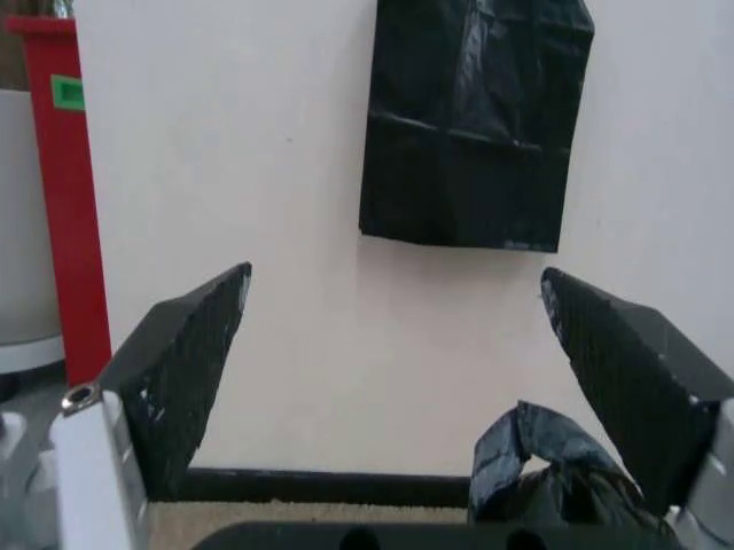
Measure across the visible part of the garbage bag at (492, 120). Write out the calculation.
Physical size ≈ 29.5 cm
Edges: (369, 110), (574, 128)
Size in the image = √((574 - 369)² + (128 - 110)²) = 206 px
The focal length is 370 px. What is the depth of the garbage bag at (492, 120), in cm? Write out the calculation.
Depth = focal length · physical size / size in the image = 370 · 29.5 / 206 = 53.0 cm
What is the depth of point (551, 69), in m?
0.51
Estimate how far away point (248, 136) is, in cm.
52.2
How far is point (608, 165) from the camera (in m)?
0.57
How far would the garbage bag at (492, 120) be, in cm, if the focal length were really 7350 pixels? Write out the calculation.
Depth = focal length · physical size / size in the image = 7350 · 29.5 / 206 = 1052.5 cm
